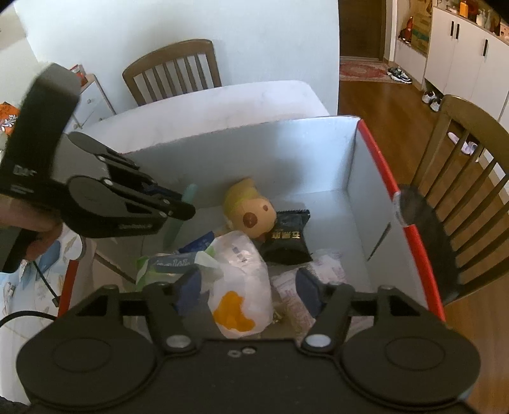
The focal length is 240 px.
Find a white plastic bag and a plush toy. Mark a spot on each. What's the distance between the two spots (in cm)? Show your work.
White plastic bag: pixel (239, 299), depth ~ 13.6 cm
Plush toy: pixel (250, 213), depth ~ 21.6 cm
Offset in the image plane ~ 5.3 cm
Depth offset = 21.6 - 13.6 = 8.0 cm
Straight-line distance = sqrt(offset in the image plane**2 + depth offset**2) = sqrt(5.3**2 + 8.0**2) = 9.6 cm
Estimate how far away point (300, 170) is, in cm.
26.0
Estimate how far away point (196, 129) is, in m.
0.42
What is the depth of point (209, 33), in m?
0.85
